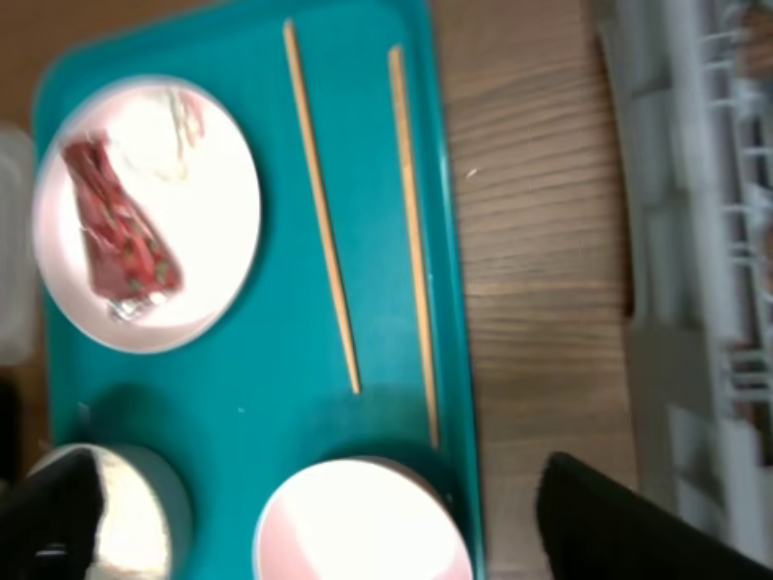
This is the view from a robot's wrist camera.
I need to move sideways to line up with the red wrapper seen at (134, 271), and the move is 13 centimeters to the left.
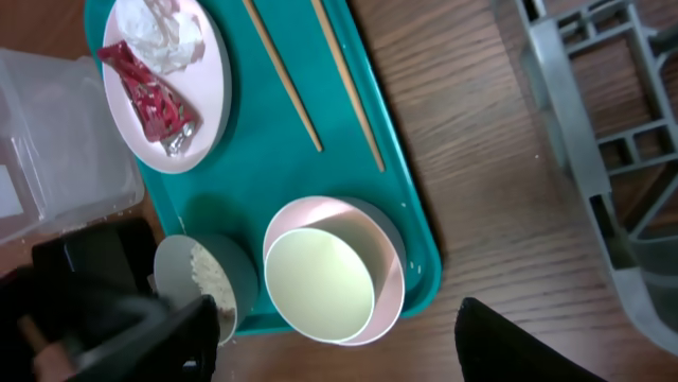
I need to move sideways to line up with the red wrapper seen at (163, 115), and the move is 18 centimeters to the left.
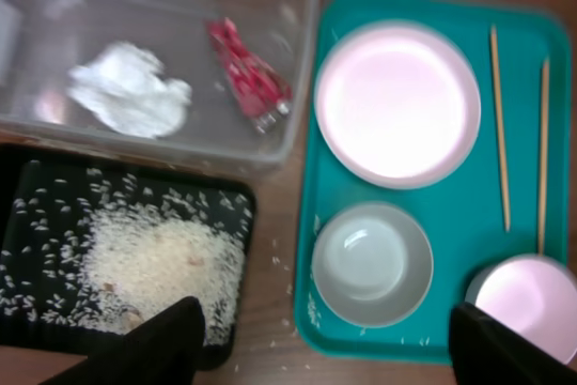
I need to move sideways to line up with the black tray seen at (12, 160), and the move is 32 centimeters to the left.
